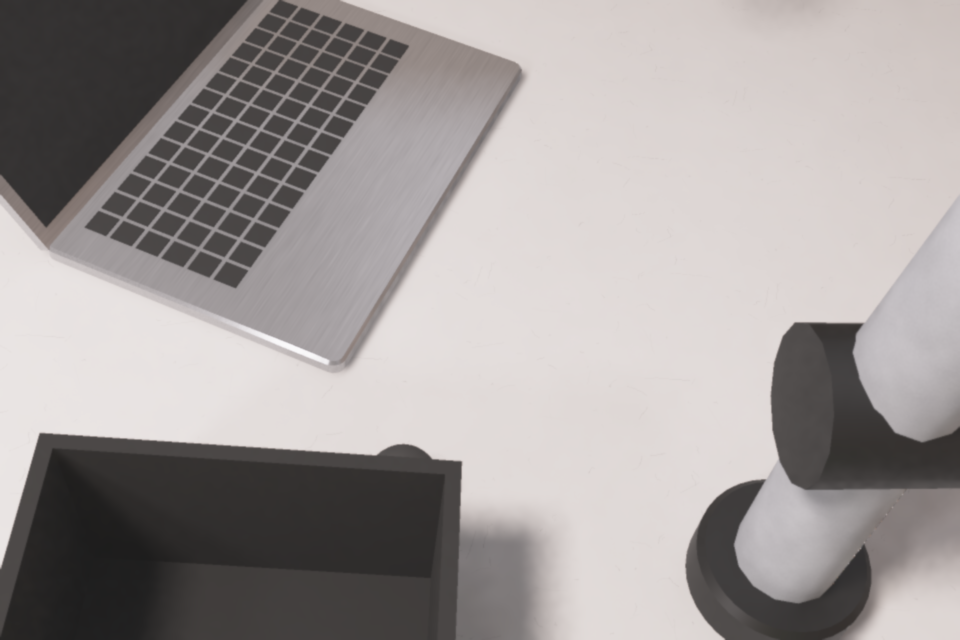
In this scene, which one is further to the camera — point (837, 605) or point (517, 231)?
point (517, 231)

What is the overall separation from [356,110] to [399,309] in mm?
173

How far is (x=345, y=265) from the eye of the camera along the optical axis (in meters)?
0.776

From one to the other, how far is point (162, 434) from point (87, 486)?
118mm

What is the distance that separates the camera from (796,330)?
533 mm

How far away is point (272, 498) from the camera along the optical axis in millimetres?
591

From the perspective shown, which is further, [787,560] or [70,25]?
[70,25]

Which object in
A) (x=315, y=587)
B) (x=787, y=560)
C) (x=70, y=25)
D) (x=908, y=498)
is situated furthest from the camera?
(x=70, y=25)

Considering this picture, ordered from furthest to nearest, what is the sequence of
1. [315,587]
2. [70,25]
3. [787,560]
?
[70,25] → [315,587] → [787,560]

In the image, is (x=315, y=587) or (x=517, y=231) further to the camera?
(x=517, y=231)

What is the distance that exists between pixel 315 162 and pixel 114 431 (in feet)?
0.781

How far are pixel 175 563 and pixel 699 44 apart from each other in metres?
0.583

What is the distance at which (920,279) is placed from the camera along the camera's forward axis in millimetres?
444

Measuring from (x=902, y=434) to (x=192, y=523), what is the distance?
350 millimetres

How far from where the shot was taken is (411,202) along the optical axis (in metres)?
0.815

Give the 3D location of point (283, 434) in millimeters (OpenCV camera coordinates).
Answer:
(-117, 68, 711)

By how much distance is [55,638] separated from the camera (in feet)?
1.922

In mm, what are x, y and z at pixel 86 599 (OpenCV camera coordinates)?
(-210, 149, 636)

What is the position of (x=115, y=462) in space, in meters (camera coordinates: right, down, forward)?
(-0.173, 0.068, 0.566)

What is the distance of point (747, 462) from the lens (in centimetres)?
72.9

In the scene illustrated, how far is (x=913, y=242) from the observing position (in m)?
0.852

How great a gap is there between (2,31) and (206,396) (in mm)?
261

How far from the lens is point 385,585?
656 millimetres
